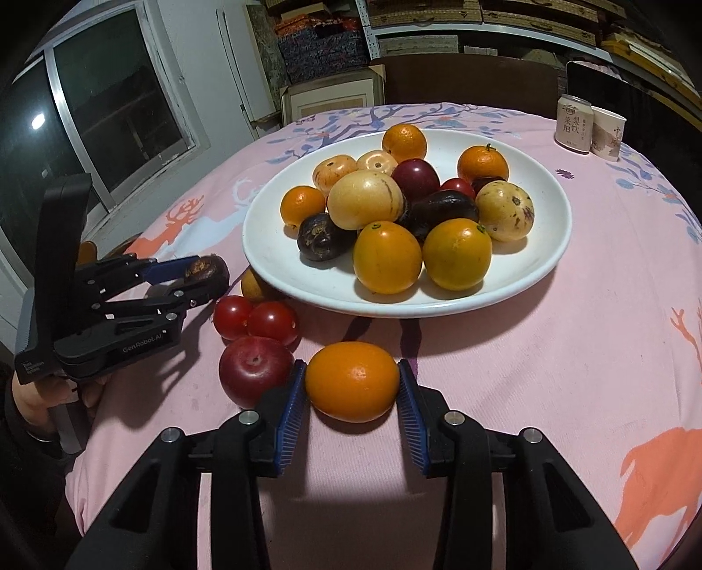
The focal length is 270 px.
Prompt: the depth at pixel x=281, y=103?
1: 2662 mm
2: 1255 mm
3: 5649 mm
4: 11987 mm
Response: 2

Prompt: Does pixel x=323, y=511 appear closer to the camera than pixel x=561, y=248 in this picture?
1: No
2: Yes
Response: 2

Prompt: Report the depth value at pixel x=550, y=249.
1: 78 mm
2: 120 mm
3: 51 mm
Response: 2

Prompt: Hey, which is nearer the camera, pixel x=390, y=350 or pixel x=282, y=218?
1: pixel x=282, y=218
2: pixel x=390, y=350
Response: 2

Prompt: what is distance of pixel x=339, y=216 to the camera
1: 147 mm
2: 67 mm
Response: 1

